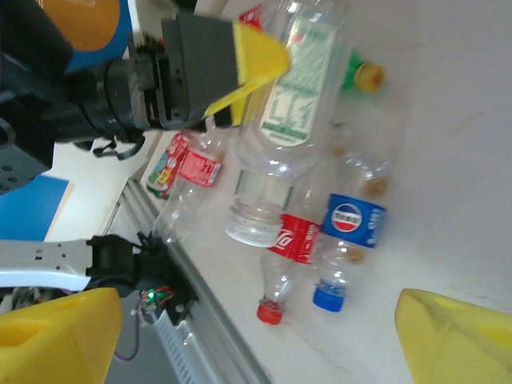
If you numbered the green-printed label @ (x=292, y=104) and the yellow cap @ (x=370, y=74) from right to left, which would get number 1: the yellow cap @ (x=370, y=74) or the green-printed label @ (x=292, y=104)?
the yellow cap
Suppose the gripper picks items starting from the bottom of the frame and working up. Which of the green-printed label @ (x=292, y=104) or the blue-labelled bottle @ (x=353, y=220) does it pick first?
the blue-labelled bottle
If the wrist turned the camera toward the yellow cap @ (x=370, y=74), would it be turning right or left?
right
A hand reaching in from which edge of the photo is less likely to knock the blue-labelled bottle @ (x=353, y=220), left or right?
left
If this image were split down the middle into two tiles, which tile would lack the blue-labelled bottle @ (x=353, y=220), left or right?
left
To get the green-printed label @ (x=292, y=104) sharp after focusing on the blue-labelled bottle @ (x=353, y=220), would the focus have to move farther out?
no
